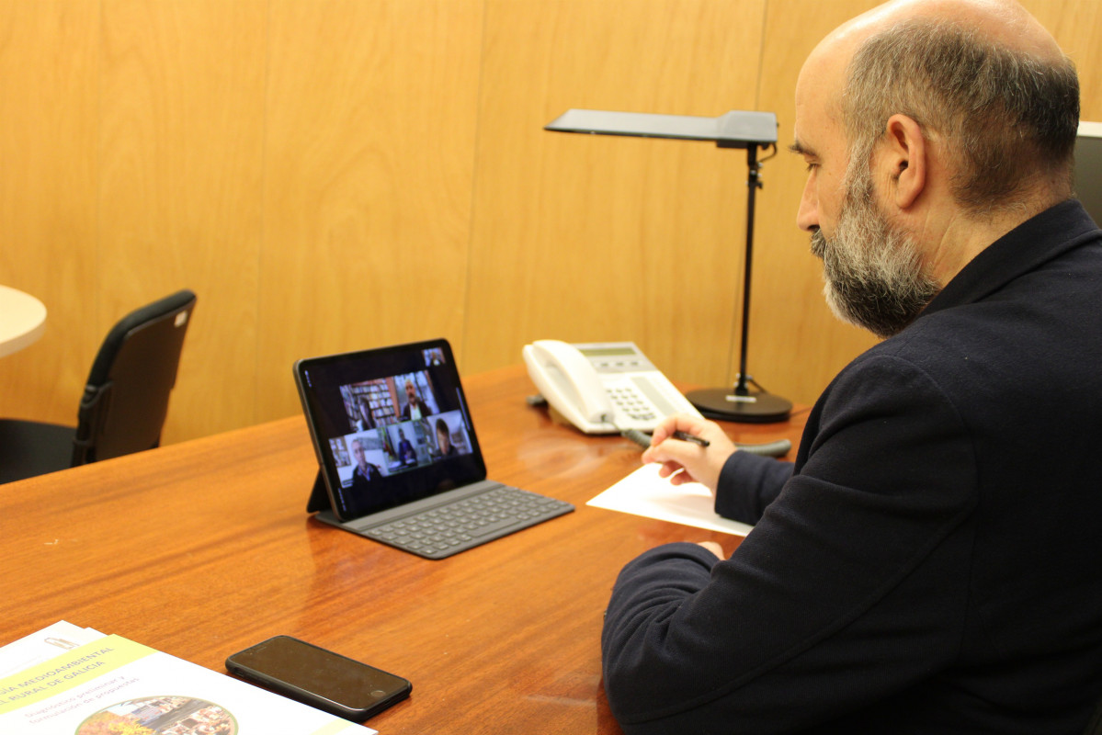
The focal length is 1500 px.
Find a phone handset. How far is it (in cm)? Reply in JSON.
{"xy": [570, 383], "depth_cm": 181.1}
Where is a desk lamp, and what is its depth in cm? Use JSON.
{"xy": [723, 138], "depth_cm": 188.8}
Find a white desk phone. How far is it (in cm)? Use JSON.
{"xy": [613, 390], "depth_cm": 185.4}
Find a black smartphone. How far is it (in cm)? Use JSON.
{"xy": [319, 678], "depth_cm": 118.3}
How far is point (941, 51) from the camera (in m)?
1.156
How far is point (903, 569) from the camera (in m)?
1.080
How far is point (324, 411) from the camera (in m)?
1.418
